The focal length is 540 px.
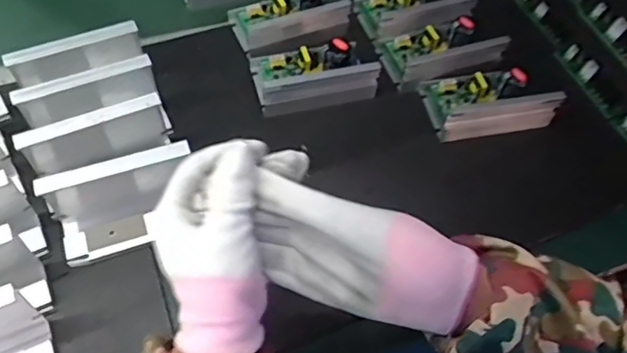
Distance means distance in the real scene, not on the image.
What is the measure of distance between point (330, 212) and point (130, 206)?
27.4 cm

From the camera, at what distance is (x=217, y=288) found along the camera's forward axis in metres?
0.316

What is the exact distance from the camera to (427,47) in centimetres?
63.5

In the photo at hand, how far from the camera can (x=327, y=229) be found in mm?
329

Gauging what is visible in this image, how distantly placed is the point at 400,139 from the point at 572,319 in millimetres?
296

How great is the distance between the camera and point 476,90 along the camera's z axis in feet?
1.960

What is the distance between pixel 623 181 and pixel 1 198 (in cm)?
62.5

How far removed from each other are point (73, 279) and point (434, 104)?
407 millimetres

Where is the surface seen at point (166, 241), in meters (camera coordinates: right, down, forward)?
(-0.089, 0.040, 0.327)

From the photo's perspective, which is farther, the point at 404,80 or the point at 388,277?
the point at 404,80

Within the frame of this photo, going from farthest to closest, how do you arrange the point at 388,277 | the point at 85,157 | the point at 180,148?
the point at 85,157 > the point at 180,148 > the point at 388,277

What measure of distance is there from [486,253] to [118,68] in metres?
0.383

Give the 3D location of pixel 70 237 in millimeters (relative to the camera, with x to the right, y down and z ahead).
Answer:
(-225, 57, 498)

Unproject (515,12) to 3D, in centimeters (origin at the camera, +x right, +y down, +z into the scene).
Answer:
(25.2, -20.4, 67.4)

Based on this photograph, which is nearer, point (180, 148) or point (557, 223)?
point (180, 148)

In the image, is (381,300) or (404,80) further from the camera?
(404,80)

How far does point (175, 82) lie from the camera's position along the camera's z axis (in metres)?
0.591

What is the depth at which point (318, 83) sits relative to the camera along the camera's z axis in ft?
1.914

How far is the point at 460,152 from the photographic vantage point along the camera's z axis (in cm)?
60.0

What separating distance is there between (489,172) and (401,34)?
7.64 inches

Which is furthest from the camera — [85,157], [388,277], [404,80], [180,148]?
[404,80]

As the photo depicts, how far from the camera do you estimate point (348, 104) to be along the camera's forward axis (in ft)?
2.028

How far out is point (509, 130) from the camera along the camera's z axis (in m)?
0.603
